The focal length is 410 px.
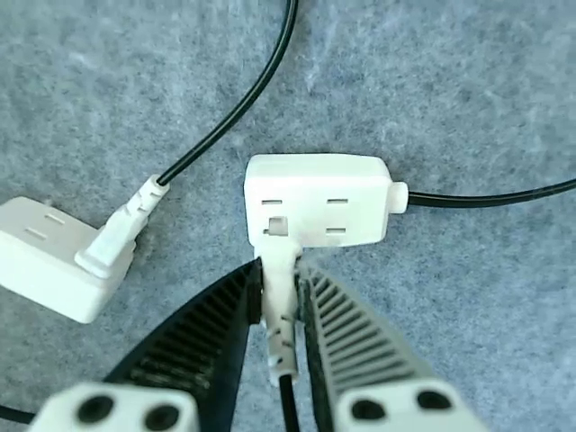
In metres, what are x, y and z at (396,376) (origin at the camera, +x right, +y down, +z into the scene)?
(0.022, 0.032, 0.082)

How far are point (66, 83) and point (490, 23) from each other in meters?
0.14

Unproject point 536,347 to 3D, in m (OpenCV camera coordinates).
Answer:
(0.117, 0.061, 0.191)

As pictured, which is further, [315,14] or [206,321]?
[315,14]

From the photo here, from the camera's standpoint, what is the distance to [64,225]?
148 mm

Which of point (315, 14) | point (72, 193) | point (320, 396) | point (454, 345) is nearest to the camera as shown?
point (320, 396)

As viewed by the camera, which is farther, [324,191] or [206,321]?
[324,191]

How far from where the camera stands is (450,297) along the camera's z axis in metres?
0.18

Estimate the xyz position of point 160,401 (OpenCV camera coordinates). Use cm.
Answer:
(-2.3, 3.3, 7.4)

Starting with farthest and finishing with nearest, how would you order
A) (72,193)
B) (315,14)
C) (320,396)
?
1. (72,193)
2. (315,14)
3. (320,396)

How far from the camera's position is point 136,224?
0.453ft

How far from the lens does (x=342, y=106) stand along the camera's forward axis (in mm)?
141

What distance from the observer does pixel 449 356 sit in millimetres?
192

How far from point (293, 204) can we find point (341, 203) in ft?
0.05

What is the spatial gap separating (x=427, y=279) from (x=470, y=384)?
0.226 feet

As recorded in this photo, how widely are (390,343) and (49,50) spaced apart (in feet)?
0.45

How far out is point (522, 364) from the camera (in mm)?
195

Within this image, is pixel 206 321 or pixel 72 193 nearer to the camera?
pixel 206 321

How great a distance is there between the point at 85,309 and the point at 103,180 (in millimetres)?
47

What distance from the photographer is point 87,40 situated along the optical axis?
13.1 centimetres

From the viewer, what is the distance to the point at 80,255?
0.451 ft

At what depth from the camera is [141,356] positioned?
88 millimetres

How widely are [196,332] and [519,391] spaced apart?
183 mm
